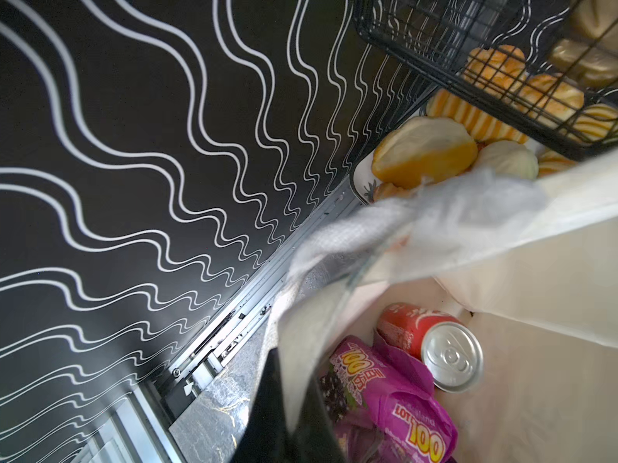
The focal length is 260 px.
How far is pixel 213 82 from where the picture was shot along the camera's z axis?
133mm

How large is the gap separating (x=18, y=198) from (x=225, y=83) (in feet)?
0.347

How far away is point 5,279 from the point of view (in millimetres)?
113

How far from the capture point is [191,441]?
0.335 metres

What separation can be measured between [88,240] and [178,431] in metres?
0.316

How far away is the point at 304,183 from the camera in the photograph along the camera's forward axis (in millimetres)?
335

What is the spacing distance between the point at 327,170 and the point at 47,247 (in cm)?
31.2

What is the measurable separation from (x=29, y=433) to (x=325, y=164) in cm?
38.2

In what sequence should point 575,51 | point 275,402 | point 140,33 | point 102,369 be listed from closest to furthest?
1. point 275,402
2. point 140,33
3. point 575,51
4. point 102,369

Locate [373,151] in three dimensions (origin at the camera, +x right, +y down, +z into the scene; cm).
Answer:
(10.1, -12.1, 41.4)

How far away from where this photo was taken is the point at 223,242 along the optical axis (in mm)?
265

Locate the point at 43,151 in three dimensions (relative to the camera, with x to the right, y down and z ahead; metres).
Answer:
(-0.104, -0.029, 0.092)

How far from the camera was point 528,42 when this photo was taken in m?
0.417

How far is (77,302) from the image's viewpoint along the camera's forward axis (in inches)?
6.24

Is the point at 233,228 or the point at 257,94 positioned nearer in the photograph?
the point at 257,94

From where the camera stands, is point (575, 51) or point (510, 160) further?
point (510, 160)

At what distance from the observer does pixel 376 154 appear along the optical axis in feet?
1.294
